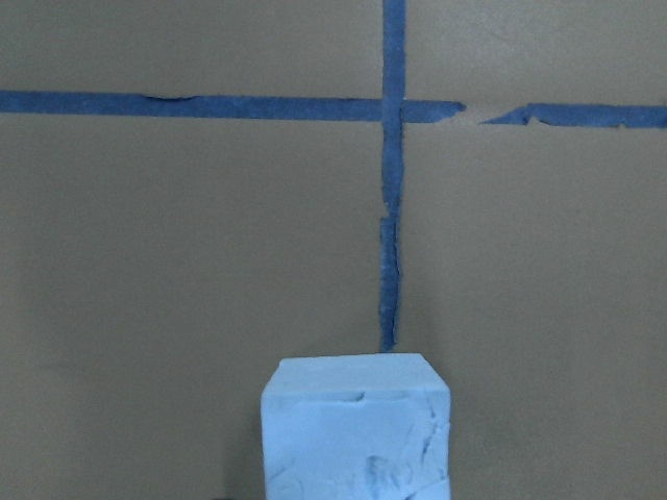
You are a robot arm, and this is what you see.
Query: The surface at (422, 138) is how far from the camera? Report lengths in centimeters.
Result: Around 21.1cm
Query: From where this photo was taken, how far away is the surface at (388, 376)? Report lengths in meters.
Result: Around 0.160m
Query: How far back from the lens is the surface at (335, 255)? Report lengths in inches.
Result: Around 8.2in
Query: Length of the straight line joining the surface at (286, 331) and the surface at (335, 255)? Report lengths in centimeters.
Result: Around 3.9cm
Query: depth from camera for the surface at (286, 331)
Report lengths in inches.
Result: Around 8.1in
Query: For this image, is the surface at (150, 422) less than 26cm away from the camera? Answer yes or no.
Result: Yes
